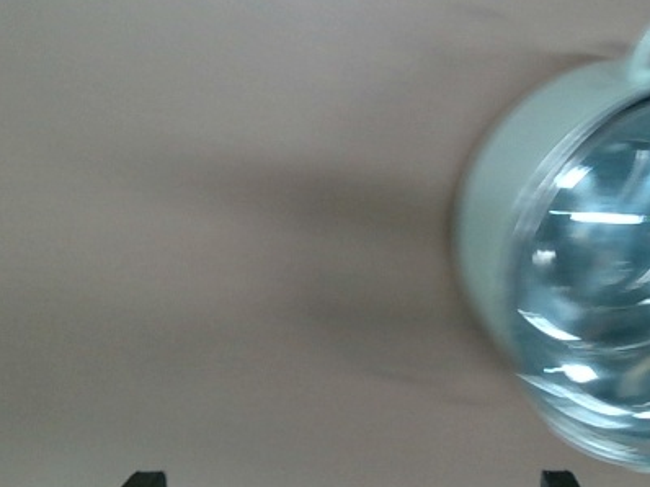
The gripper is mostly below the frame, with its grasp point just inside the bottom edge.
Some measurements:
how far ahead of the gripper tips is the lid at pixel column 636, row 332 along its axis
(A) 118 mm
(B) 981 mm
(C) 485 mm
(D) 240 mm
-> D
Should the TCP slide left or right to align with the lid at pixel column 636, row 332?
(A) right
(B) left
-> A
